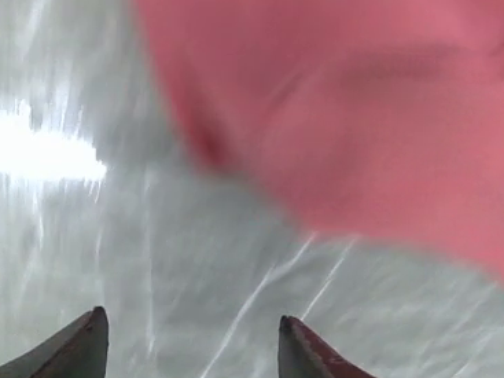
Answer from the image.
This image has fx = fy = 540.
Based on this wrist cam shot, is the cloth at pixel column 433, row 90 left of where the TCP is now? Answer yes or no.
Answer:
No
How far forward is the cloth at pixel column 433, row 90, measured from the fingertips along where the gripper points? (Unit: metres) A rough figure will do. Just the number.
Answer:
0.10
